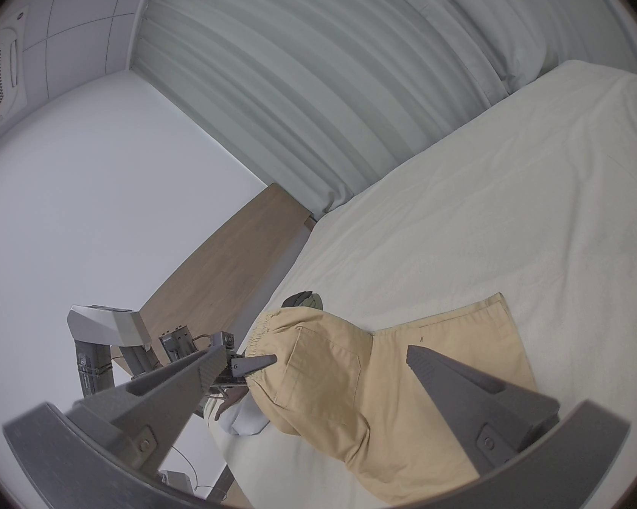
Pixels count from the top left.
[INFO] farther from camera (the point at (x=309, y=141) vs the point at (x=450, y=105)): point at (x=309, y=141)
[INFO] depth diff the point at (x=278, y=104) - the point at (x=401, y=305) (centimetres): 65.3
[INFO] closer to viewer the point at (x=375, y=174) vs the point at (x=237, y=396): point at (x=237, y=396)
[INFO] distance from camera to the point at (x=243, y=273) (centimetres): 107.0
[INFO] spatial distance the point at (x=278, y=104) to the point at (x=450, y=105) (centimetres): 98.9
